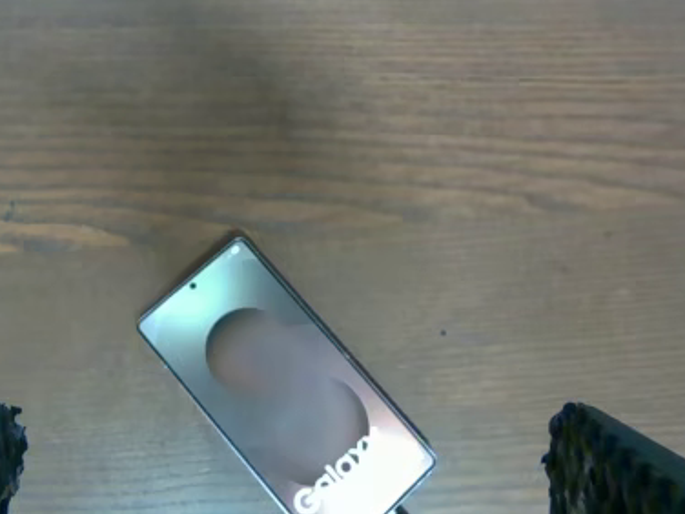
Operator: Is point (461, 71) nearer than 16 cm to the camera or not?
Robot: no
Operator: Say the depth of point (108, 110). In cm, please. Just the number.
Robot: 34
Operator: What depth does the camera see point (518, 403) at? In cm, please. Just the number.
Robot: 35
